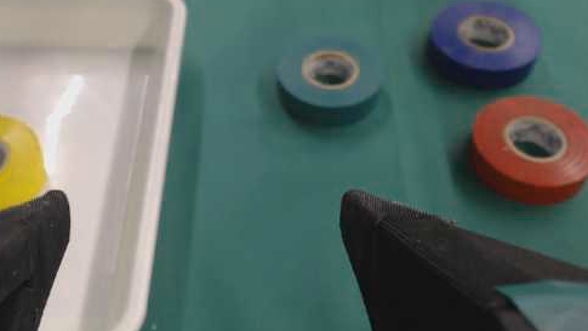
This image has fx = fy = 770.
(1) Looking at the picture, what's the actual width of the blue roll @ 484,43, in mm? No need to be exact.
Solution: 74
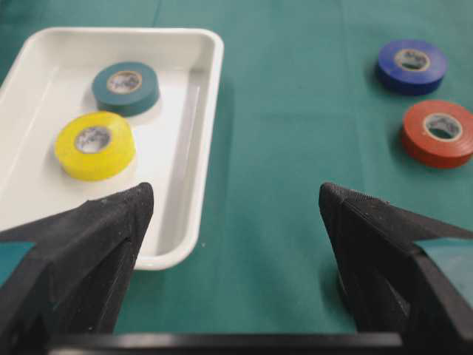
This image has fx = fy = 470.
(2) Looking at the picture, what's the actual width of the yellow tape, in mm? No need to be exact.
Solution: 75
